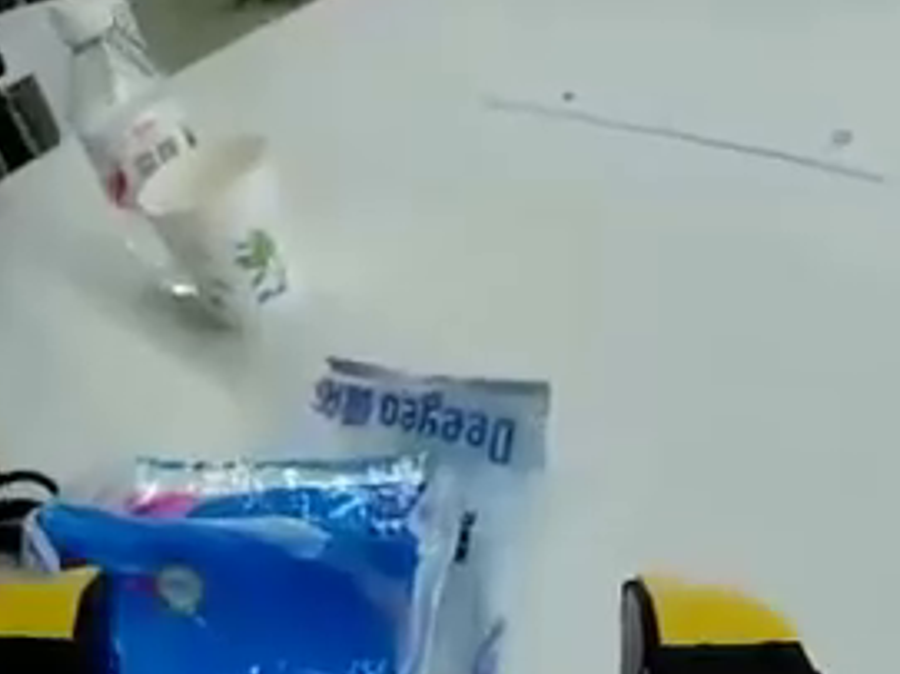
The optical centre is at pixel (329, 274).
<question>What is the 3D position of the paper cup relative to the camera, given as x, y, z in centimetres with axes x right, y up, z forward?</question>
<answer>(-6.7, 3.5, 30.9)</answer>
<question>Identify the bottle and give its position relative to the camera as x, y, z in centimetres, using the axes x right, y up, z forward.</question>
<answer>(-11.7, 8.3, 33.9)</answer>
